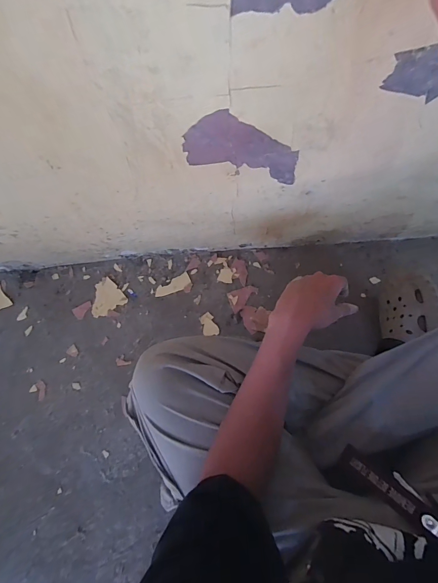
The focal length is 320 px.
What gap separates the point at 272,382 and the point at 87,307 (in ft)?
1.626

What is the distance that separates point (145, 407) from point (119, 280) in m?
0.364

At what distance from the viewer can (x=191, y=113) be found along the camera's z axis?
0.347 m

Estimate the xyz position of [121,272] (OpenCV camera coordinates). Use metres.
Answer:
(-0.228, -0.046, 0.744)

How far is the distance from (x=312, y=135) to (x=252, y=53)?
0.141 m

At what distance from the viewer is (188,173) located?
0.450m

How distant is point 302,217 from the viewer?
1.998 feet

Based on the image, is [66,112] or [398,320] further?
[398,320]

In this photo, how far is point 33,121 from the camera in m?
0.346

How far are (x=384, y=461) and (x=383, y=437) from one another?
0.110 ft

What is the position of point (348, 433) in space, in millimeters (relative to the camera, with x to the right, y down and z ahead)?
(199, 219, 512)

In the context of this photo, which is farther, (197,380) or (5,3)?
(197,380)

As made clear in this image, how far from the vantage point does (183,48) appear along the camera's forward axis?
10.99 inches

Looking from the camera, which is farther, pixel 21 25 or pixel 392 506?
pixel 392 506

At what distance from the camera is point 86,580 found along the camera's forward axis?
60.2cm

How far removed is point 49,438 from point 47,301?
29.9 cm

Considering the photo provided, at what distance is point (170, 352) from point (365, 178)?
40.7 cm

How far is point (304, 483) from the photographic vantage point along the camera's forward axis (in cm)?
48.2

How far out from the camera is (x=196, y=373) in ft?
1.507

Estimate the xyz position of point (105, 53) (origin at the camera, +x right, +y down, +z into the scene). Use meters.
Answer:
(-0.101, -0.211, 0.274)

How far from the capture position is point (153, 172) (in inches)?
17.52

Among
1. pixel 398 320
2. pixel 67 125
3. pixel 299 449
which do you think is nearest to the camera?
pixel 67 125

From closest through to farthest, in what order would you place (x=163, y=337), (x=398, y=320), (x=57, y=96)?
(x=57, y=96) < (x=398, y=320) < (x=163, y=337)
